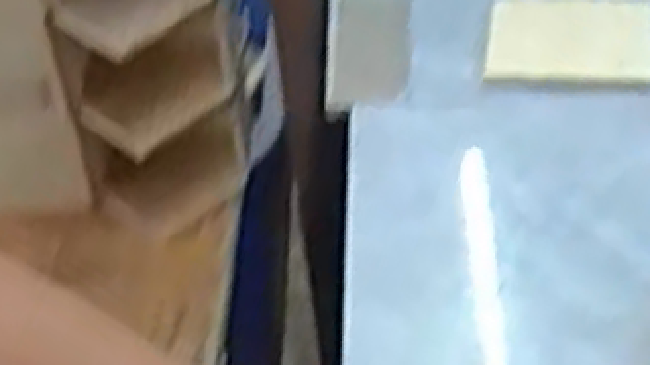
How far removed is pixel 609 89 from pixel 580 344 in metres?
0.171

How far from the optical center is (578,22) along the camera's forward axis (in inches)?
25.59

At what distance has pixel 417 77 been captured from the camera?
64.8cm

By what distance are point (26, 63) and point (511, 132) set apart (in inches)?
17.26

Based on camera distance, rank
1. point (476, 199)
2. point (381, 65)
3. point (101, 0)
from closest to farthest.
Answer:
point (476, 199)
point (381, 65)
point (101, 0)

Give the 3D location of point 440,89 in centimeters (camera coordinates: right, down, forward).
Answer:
(5.8, -4.6, 63.3)

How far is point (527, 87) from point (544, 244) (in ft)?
0.365

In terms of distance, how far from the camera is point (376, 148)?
606 millimetres

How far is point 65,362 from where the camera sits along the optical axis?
12.67 inches

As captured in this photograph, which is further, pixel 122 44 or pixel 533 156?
pixel 122 44

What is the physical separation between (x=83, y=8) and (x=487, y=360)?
19.40 inches

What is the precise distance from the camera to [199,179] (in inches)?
37.18

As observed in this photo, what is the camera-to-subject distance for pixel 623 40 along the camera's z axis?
2.063ft

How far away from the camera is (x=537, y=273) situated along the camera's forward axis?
1.734 ft

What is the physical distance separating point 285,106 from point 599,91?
0.624 meters

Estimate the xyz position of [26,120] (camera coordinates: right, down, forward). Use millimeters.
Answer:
(-217, -45, 934)

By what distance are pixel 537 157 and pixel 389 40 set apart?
0.120 metres

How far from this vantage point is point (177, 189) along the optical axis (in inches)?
37.35

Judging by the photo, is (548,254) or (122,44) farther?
(122,44)

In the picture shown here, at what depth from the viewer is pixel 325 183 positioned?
1.237 meters

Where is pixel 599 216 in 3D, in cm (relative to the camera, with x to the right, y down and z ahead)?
(11.9, 1.5, 54.4)

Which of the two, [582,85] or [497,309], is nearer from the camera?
[497,309]

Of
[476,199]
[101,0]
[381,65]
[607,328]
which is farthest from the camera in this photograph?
[101,0]
